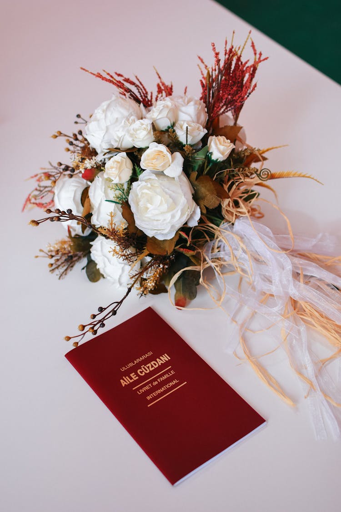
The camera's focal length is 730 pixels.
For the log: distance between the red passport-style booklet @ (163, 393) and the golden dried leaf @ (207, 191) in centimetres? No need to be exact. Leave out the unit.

19

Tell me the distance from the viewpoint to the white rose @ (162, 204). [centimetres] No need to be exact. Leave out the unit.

66

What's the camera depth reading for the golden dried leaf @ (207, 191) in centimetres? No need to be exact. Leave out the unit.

69

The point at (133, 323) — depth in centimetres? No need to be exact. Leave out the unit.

73

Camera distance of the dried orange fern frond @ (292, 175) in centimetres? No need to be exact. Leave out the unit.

75

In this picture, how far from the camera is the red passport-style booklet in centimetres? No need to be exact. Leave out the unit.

67

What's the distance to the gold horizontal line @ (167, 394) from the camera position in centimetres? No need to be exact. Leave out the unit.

67

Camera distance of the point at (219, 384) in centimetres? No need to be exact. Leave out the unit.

68

